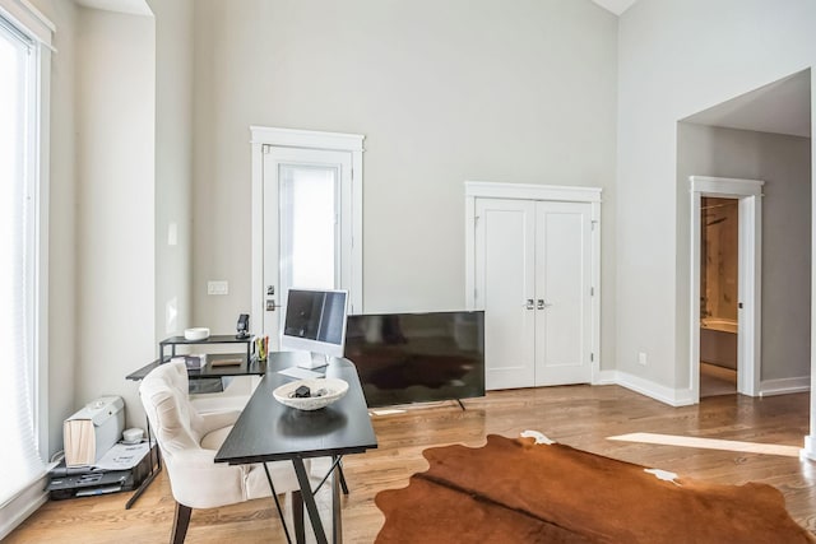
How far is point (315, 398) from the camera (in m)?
1.75
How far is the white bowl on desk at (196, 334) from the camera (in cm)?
278.3
